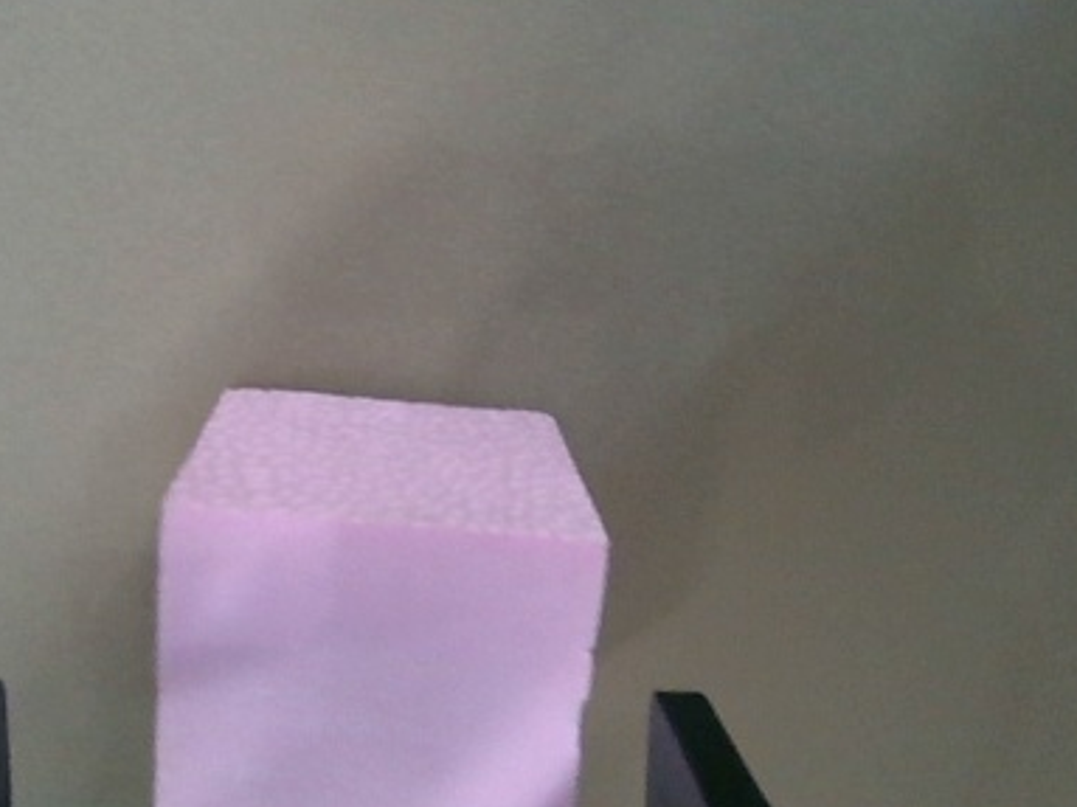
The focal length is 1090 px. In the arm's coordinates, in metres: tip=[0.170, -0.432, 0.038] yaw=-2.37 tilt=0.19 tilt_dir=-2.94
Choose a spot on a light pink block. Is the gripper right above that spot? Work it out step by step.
Light pink block: pixel (375, 662)
Going straight down, the gripper lands at: (328, 744)
Gap right in the picture ≈ 0.005 m
Gap up in the picture ≈ 0.021 m
Picture right, in the arm's axes = (cos(yaw), sin(yaw)) = (cos(-2.37), sin(-2.37)) = (-0.717, -0.697)
Picture up, in the arm's axes = (-sin(yaw), cos(yaw)) = (0.697, -0.717)
Move = gap right × picture right + gap up × picture up = 0.005 × (-0.717, -0.697) + 0.021 × (0.697, -0.717) = (0.011, -0.019) m
New position = tip + move = (0.170, -0.432) + (0.011, -0.019) = (0.181, -0.451) m
Distance to move = √(0.011² + (-0.019)²) = 0.022 m
Lined up (within 0.02 m)? 0.022 ≥ 0.02, so no
